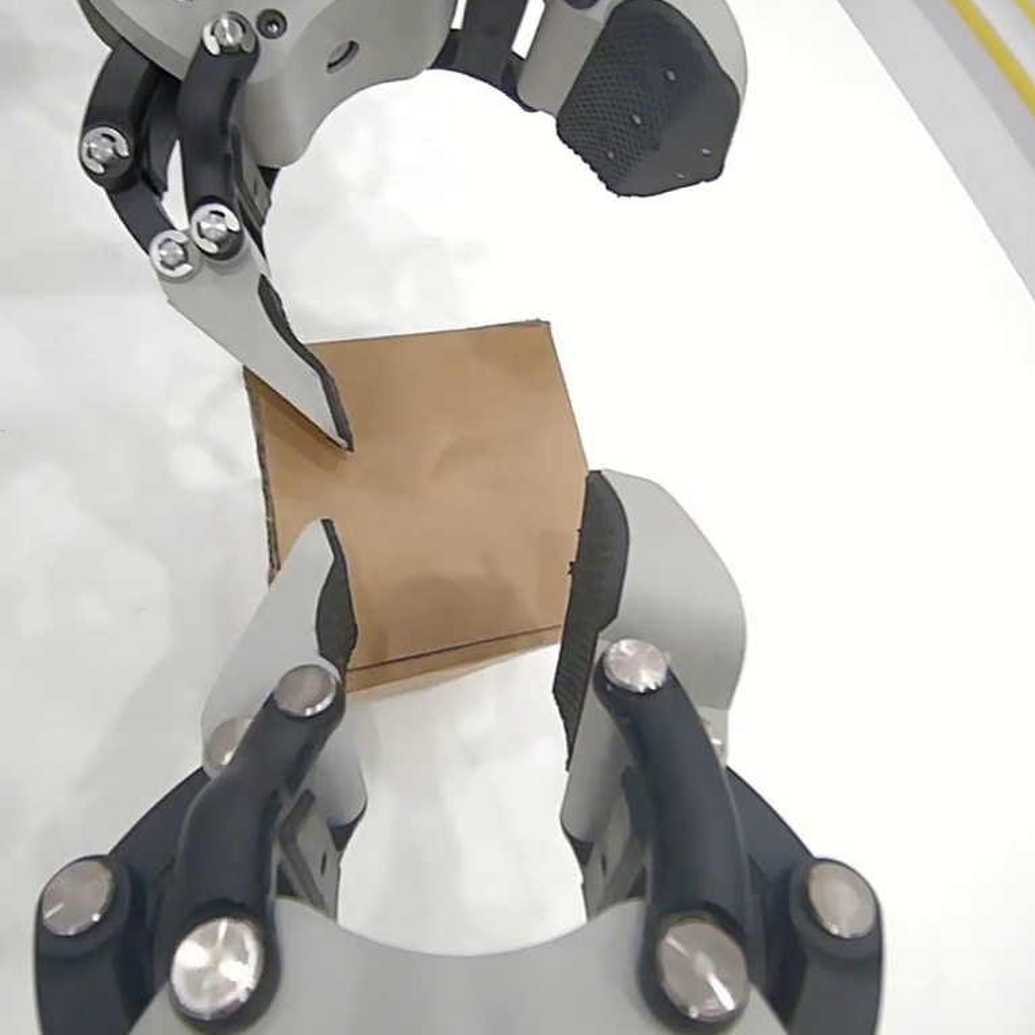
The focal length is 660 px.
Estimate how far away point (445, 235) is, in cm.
28.8
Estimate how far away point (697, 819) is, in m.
0.066
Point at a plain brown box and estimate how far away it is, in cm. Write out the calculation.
Location: (457, 496)
Opposite edges: (406, 336), (446, 672)
Size in the image = sqrt((446 - 406)^2 + (672 - 336)^2) = 338 px
True size: about 8.7 cm
Depth = focal length * true size / size in the image = 660 * 8.7 / 338 = 17.0 cm
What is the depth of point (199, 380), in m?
0.247
